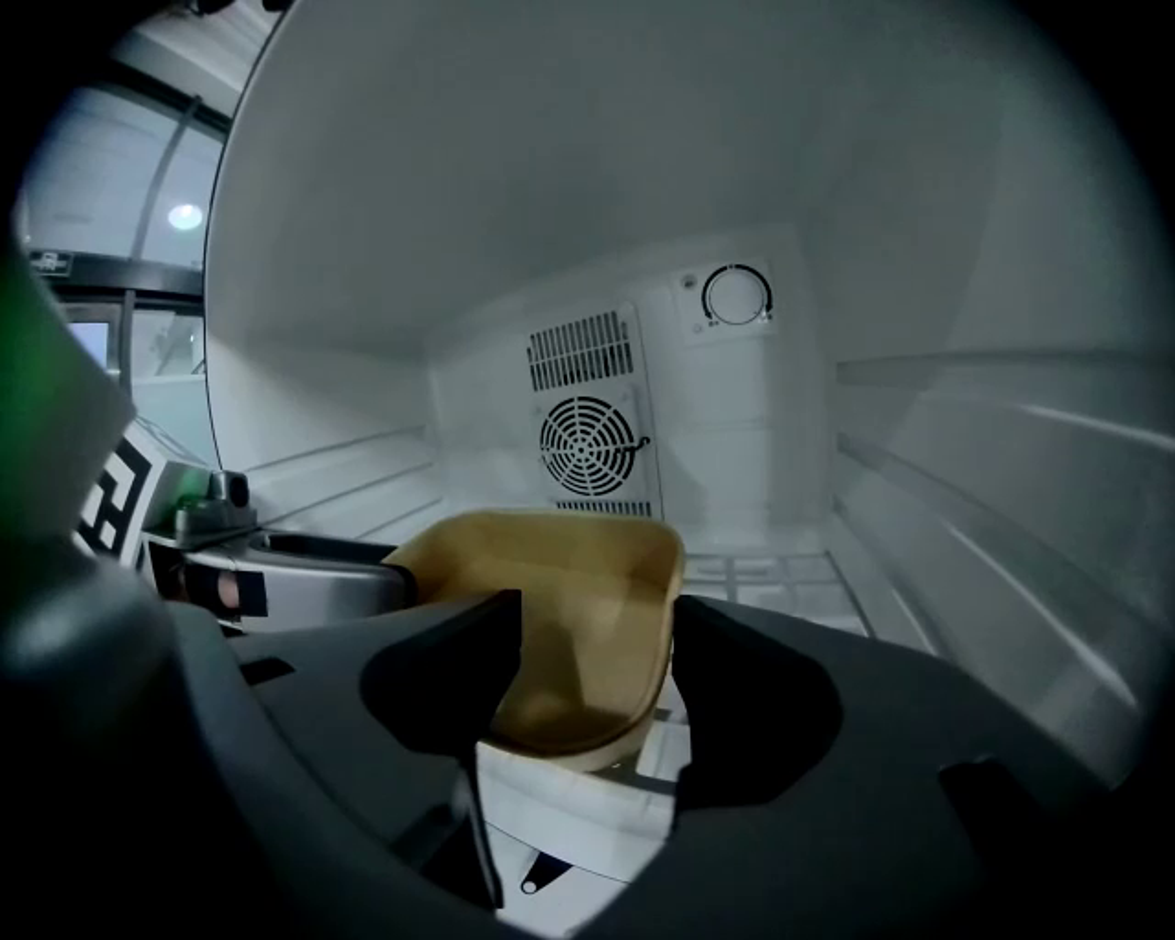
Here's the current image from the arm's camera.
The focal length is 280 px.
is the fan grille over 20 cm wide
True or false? False
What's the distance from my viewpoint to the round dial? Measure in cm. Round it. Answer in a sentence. From where the picture was taken, the round dial is about 15 cm away.
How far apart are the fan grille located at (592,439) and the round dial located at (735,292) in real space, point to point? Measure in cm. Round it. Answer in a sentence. The straight-line distance between the fan grille and the round dial is 14 cm.
